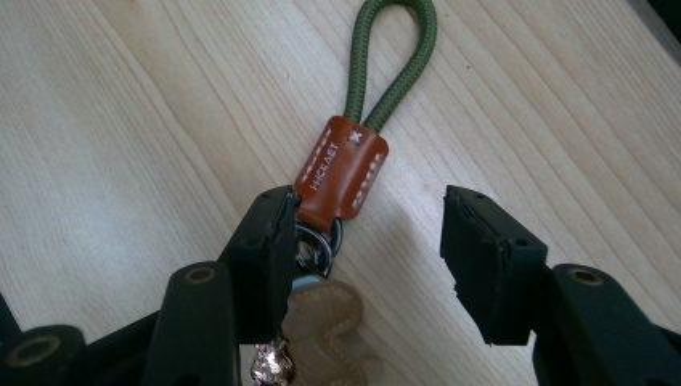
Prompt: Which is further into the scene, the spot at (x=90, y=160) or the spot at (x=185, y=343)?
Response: spot at (x=90, y=160)

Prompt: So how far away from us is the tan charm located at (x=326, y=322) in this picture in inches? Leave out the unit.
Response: 4.6

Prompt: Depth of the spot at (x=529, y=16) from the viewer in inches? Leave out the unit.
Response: 5.7

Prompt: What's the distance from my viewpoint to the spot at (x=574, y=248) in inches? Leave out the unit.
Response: 5.2

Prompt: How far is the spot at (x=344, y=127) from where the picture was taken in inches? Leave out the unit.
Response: 4.9

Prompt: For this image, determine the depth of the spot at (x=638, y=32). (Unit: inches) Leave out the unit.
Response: 5.7

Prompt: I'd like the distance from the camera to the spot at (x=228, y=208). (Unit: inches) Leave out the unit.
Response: 5.3

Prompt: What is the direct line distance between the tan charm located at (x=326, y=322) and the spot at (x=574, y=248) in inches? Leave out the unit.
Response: 3.9

